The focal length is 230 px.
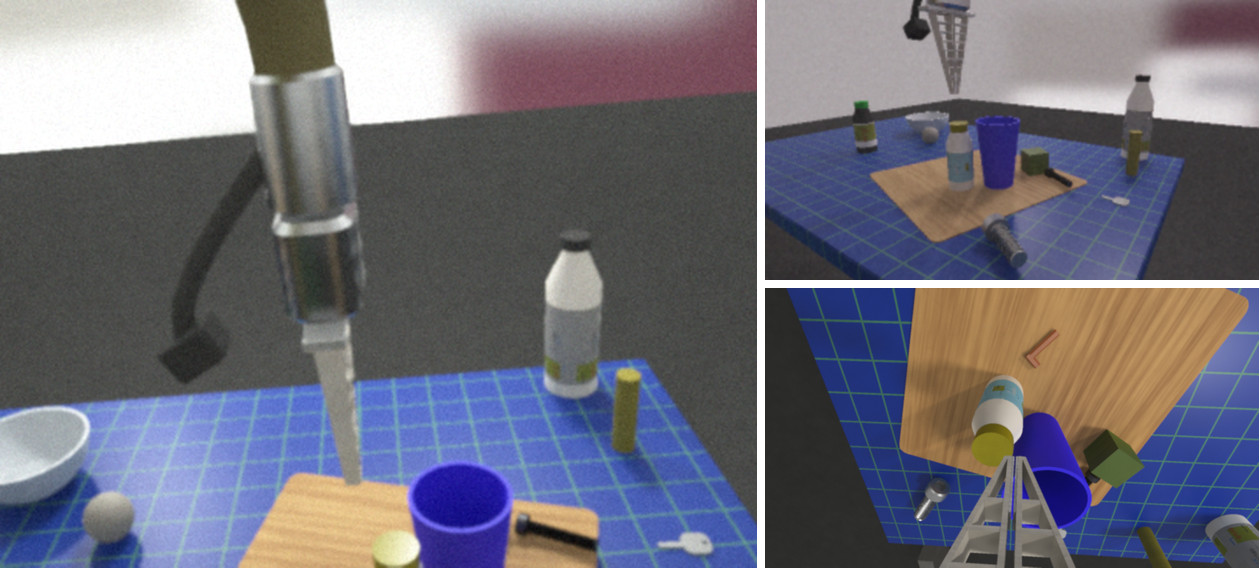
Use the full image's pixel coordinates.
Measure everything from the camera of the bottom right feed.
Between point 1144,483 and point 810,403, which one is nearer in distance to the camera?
point 1144,483

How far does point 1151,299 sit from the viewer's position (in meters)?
0.207

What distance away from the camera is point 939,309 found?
22.0 centimetres

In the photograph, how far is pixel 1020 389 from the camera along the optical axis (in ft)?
0.793

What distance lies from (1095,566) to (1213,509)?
59.03 inches

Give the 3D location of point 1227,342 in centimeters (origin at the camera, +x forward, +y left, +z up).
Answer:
(22.4, -20.9, 8.3)

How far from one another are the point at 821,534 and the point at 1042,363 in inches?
78.25

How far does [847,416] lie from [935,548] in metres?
1.241

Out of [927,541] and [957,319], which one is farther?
[927,541]

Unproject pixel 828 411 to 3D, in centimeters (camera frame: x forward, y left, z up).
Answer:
(105.7, 83.7, 7.3)

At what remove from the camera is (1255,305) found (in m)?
0.207

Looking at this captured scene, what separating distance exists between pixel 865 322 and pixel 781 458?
57.94 inches

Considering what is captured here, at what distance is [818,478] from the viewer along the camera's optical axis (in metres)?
1.275

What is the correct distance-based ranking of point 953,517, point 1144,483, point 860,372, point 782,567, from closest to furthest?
point 860,372
point 1144,483
point 953,517
point 782,567

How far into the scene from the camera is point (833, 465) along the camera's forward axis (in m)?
1.219

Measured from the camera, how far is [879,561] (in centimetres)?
166.4

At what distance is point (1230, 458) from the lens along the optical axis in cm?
29.0
